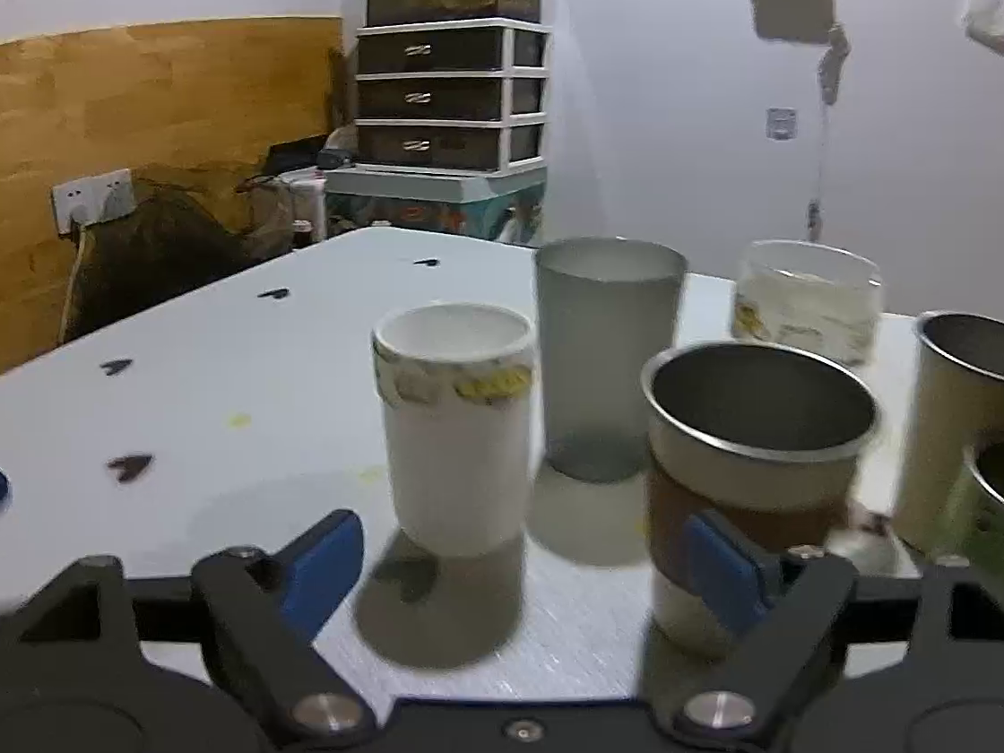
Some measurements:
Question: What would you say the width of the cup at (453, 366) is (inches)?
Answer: Somewhere near 2.3 in.

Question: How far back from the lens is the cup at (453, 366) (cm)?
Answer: About 23.9 cm.

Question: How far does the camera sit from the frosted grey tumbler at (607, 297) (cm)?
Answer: Close to 29.4 cm.

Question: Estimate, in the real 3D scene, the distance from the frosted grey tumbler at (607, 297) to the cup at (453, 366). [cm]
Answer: Around 8.8 cm.

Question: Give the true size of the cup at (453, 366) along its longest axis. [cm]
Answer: I'd guess 11.3 cm.

